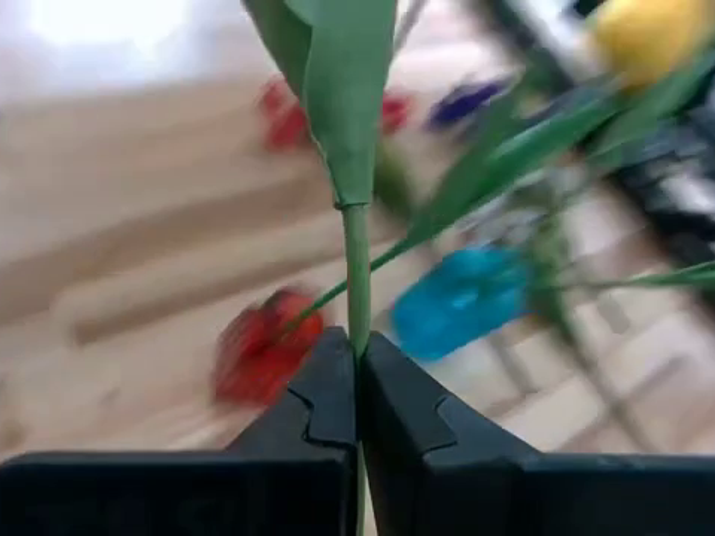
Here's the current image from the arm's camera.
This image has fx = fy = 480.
Of the two, the spot at pixel (x=11, y=308) and the spot at pixel (x=142, y=46), the farther is the spot at pixel (x=142, y=46).
The camera sees the spot at pixel (x=188, y=228) at a depth of 374 millimetres.
distance from the spot at pixel (x=682, y=439) to the spot at pixel (x=11, y=308) is roughly 585 millimetres
Measured from the camera, the spot at pixel (x=36, y=198) is 334 millimetres away.
Looking through the camera, the spot at pixel (x=297, y=326) is about 279 millimetres away.
Going straight from the spot at pixel (x=66, y=210) to the spot at pixel (x=188, y=228) covers 89 millimetres.
In this photo, of the spot at pixel (x=682, y=439) and the spot at pixel (x=66, y=210), the more distant one is the spot at pixel (x=682, y=439).
The Euclidean distance from the spot at pixel (x=36, y=198) to the spot at pixel (x=142, y=46) measures 192 millimetres.
